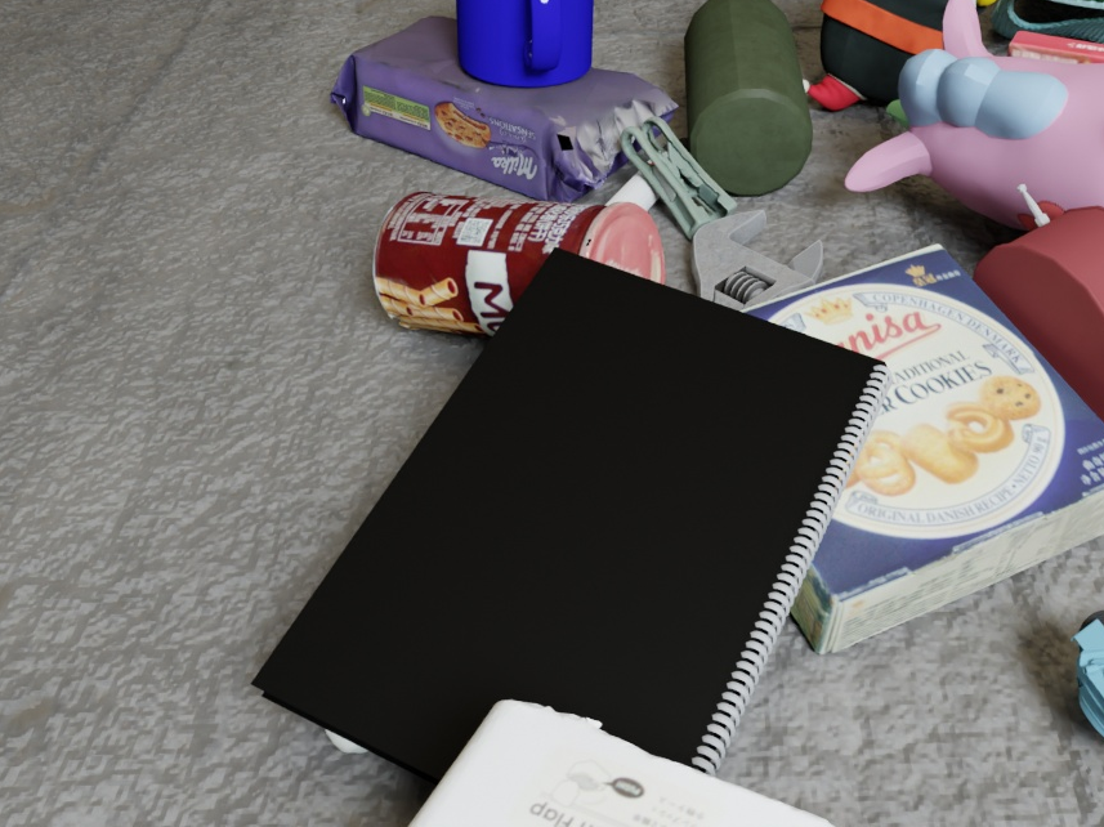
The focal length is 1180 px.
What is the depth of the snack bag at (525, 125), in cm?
72.4
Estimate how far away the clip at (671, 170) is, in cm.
66.0
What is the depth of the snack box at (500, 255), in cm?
55.7
